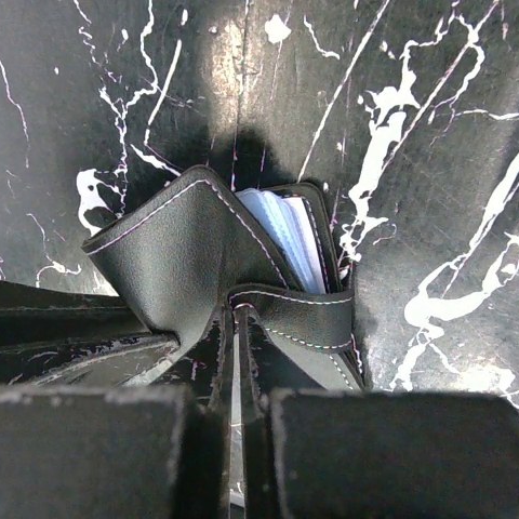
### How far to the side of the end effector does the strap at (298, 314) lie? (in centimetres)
right: 2.1 centimetres

